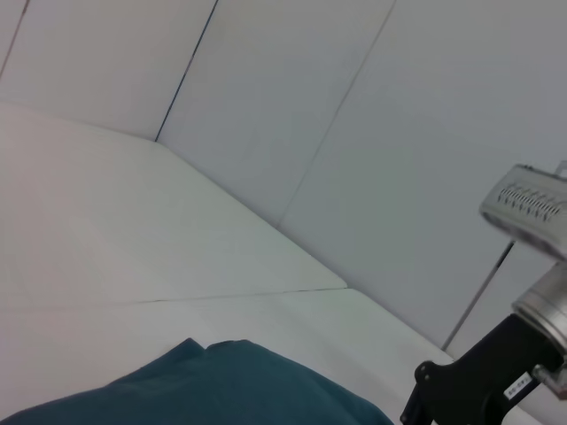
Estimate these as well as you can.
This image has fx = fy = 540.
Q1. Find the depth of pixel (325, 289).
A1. 86.0 cm.

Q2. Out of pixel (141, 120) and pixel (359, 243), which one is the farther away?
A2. Pixel (141, 120).

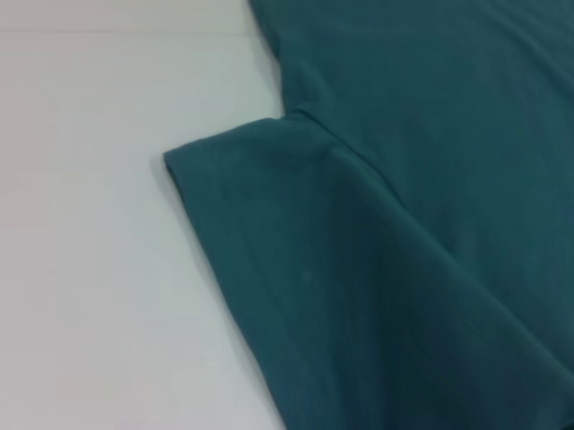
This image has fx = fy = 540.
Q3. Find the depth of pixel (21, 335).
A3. 19.8 cm.

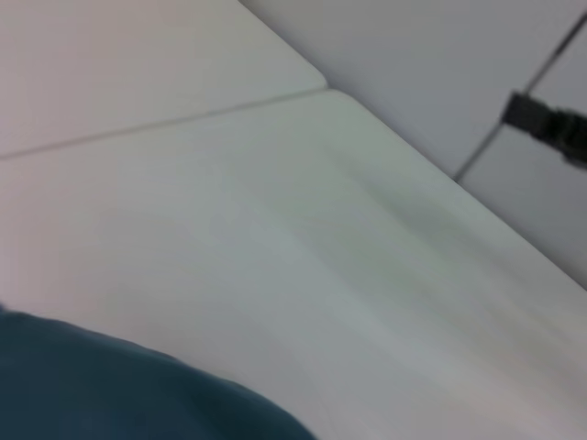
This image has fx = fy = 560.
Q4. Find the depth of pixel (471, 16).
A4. 56.2 cm.

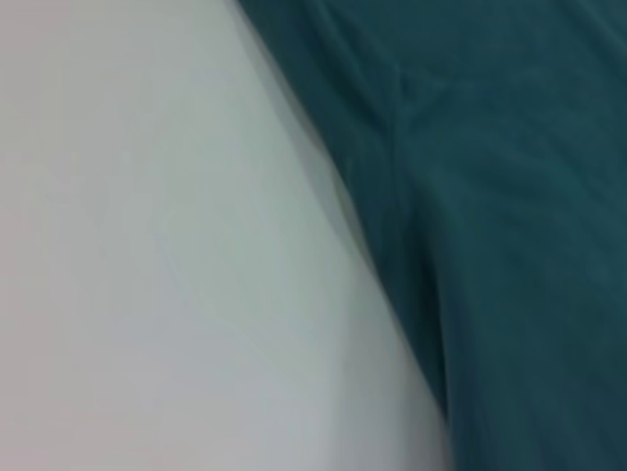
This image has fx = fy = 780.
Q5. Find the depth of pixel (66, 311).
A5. 22.8 cm.

